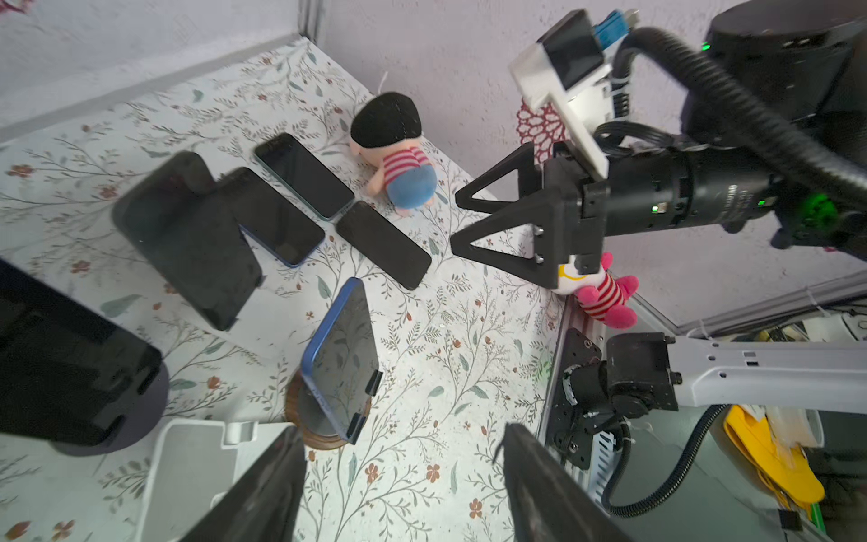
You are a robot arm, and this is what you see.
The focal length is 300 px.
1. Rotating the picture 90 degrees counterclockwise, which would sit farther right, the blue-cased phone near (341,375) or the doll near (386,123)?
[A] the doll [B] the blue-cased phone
[B] the blue-cased phone
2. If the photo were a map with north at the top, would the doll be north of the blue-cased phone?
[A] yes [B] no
[A] yes
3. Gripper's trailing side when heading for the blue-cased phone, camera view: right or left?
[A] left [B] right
[B] right
